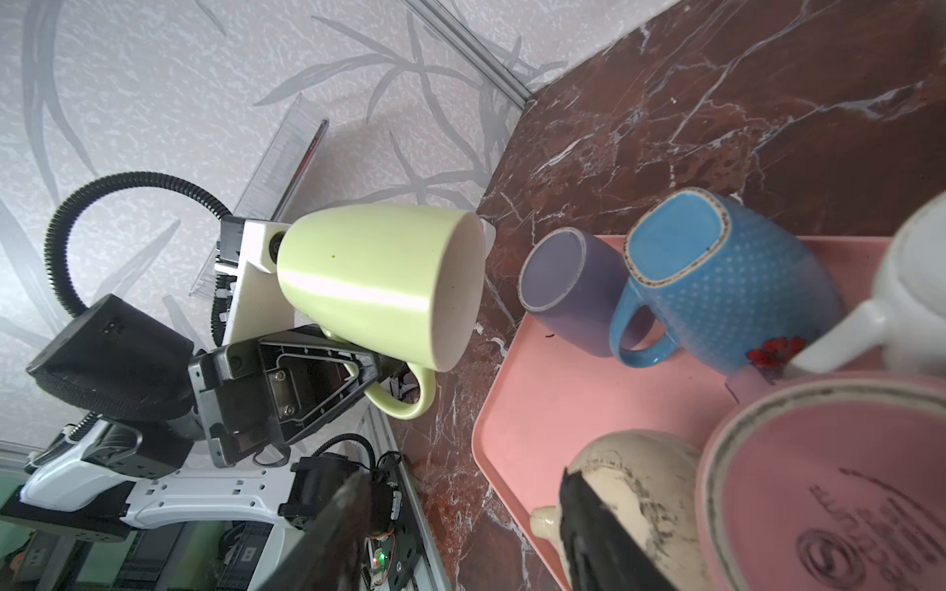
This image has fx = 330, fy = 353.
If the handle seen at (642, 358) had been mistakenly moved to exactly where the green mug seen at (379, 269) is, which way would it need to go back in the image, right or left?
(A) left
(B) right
(B) right

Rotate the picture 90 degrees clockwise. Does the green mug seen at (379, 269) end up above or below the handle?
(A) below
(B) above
(B) above

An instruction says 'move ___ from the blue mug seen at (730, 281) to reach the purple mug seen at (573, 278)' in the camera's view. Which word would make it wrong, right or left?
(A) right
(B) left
(A) right

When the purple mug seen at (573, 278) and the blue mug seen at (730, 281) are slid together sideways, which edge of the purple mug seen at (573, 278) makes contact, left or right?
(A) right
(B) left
(A) right

